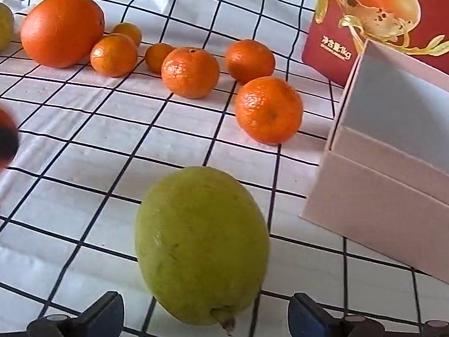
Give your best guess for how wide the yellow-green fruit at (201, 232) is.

5.3 cm.

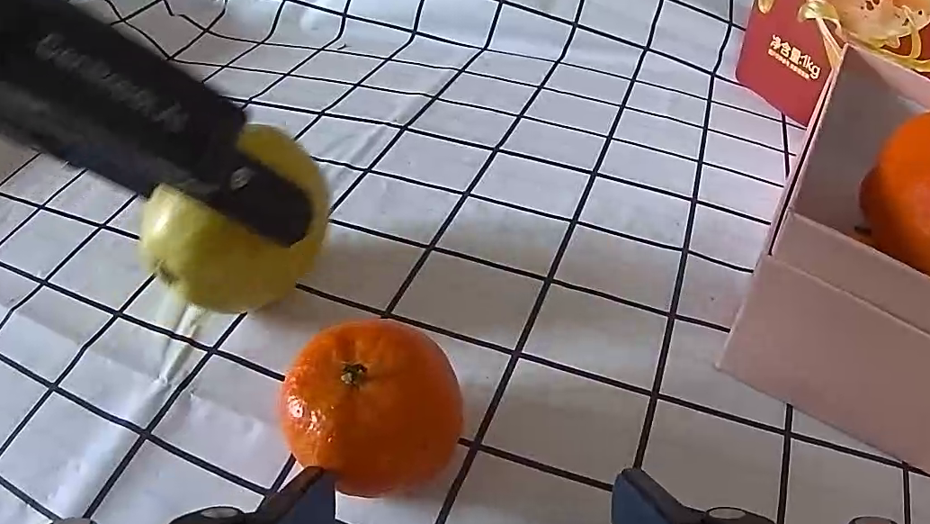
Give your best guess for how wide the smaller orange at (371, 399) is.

4.6 cm.

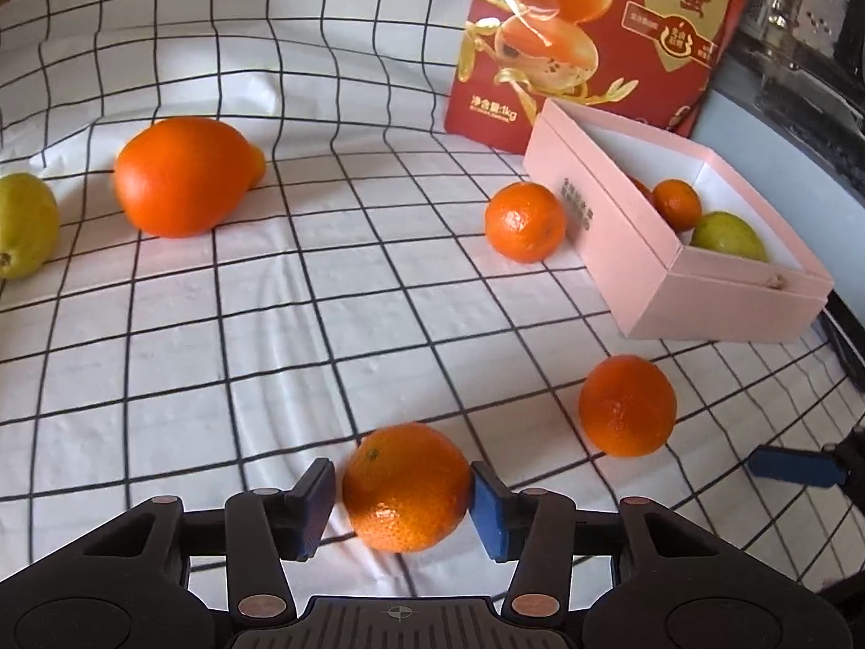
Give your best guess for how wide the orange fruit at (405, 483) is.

3.8 cm.

